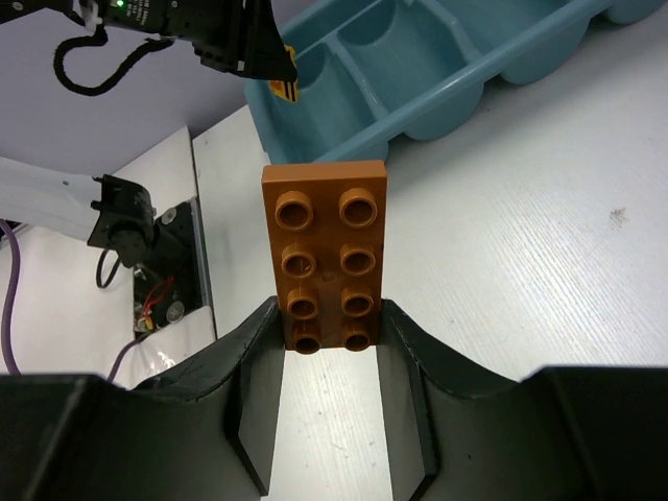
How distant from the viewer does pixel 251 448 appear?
0.293 ft

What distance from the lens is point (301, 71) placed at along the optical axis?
24.57 inches

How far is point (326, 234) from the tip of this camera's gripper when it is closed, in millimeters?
44

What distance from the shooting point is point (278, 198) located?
106 millimetres

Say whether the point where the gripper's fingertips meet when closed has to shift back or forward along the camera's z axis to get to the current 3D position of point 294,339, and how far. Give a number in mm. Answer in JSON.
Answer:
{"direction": "back", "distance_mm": 18}

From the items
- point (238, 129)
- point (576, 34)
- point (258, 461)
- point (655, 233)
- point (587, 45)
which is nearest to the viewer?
point (258, 461)

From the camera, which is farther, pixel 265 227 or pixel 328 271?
pixel 265 227

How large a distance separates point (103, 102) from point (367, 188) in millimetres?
738

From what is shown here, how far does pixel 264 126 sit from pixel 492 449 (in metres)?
0.492

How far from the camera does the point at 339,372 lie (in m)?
0.416

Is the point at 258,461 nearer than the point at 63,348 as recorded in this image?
Yes

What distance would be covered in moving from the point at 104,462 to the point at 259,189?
570mm

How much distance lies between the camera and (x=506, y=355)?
1.170 ft

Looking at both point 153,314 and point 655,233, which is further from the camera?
point 153,314

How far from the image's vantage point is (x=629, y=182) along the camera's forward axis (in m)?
0.377

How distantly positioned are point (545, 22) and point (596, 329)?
0.937ft

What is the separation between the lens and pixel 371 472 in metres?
0.361

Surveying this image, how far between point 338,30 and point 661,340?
53.9 centimetres

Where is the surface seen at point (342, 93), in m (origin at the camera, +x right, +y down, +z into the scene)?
(0.018, -0.222, 0.587)

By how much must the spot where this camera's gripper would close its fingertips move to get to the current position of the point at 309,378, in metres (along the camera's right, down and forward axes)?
(-0.022, 0.114, 0.278)

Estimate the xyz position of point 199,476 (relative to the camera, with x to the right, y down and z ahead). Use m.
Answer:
(-0.020, 0.035, 0.063)

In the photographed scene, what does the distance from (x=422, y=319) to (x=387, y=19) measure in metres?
0.453

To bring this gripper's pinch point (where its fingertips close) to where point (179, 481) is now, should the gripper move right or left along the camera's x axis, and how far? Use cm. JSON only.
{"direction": "left", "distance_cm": 2.2}

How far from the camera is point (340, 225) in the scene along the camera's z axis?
0.111 m

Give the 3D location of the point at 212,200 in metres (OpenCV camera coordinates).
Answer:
(-0.181, -0.073, 0.629)

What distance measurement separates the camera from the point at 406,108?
16.17 inches

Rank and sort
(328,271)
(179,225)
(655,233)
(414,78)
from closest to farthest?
(328,271) < (655,233) < (414,78) < (179,225)
